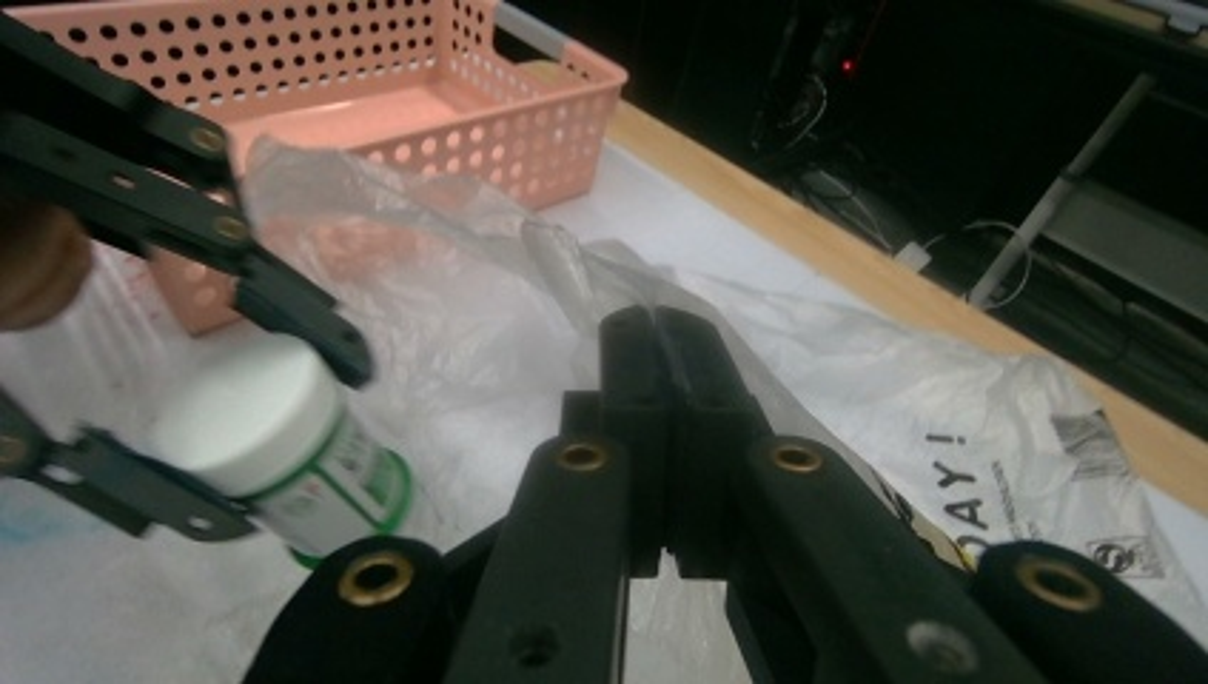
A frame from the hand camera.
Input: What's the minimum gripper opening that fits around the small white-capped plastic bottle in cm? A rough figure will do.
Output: 3 centimetres
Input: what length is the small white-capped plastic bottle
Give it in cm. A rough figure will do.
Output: 6 centimetres
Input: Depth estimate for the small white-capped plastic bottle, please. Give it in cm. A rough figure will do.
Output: 13 centimetres
